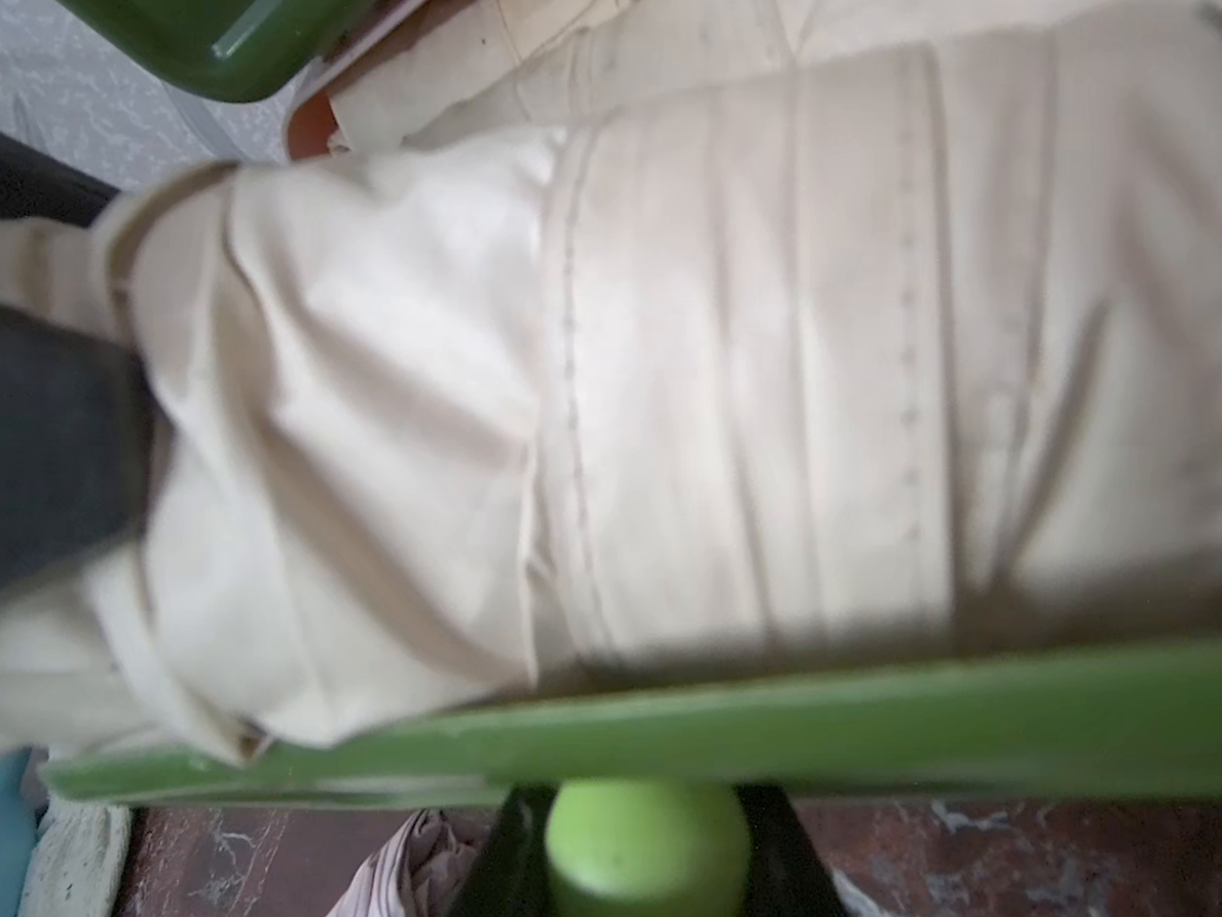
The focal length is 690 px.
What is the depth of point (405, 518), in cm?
6.7
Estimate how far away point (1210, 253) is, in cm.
5.2
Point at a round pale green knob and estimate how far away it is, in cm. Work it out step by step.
Pixel: (646, 844)
Edges: (551, 884), (743, 893)
Size in pixels = sqrt((743 - 551)^2 + (893 - 884)^2) = 192 px
True size ≈ 2.0 cm
Distance = focal length * true size / size in pixels = 690 * 2.0 / 192 = 7.2 cm
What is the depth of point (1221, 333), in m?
0.05
